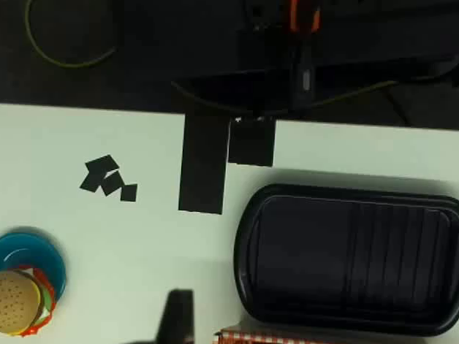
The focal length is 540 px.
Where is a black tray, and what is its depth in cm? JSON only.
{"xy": [354, 259], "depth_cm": 60.3}
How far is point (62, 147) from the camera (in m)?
0.616
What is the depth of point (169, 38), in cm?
56.8
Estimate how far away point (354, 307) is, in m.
0.612
